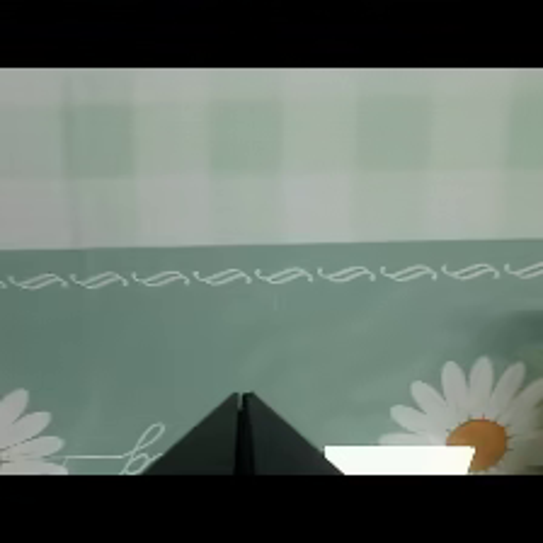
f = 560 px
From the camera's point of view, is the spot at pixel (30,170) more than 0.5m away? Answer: No
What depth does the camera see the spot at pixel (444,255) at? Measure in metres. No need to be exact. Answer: From the look of it, the spot at pixel (444,255) is 0.33m from the camera.
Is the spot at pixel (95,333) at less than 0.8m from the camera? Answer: Yes
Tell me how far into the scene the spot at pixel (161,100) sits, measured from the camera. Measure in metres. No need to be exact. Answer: The distance between the lens and the spot at pixel (161,100) is 0.31m.
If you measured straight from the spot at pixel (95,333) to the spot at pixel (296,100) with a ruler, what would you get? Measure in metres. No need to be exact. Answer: Measured point to point, the spot at pixel (95,333) and the spot at pixel (296,100) are 0.18m apart.
